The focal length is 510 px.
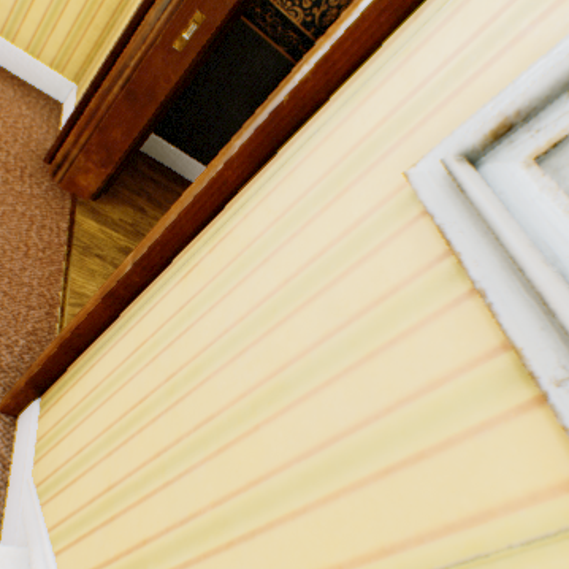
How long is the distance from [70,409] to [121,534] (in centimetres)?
53

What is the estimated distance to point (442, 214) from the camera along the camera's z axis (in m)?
0.74

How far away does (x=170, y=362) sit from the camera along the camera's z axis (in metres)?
1.15

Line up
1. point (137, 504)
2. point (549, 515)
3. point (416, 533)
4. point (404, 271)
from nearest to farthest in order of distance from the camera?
point (549, 515), point (416, 533), point (404, 271), point (137, 504)

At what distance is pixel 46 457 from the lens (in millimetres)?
1431

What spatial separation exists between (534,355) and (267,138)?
0.74m

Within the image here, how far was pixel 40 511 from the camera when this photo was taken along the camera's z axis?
1325 millimetres

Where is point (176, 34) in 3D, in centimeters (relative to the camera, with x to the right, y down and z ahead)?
(-50, -113, 230)

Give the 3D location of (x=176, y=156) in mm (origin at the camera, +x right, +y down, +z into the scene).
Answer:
(-826, -956, 3749)

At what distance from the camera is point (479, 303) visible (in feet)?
2.29

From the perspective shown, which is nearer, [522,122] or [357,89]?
[522,122]

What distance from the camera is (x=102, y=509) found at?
43.8 inches

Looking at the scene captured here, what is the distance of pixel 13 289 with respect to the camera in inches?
79.8

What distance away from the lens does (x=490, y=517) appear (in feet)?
1.93

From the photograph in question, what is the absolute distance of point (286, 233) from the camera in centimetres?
103

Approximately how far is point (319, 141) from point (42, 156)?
88.8 inches

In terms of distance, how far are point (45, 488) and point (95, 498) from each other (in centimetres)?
33

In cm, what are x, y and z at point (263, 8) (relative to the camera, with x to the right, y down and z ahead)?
(-15, -168, 319)

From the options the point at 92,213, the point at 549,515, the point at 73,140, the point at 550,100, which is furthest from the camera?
the point at 92,213

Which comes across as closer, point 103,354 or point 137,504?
point 137,504

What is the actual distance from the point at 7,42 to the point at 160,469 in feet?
9.90

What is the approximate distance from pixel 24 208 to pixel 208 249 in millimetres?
1638

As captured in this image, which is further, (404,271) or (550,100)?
(404,271)
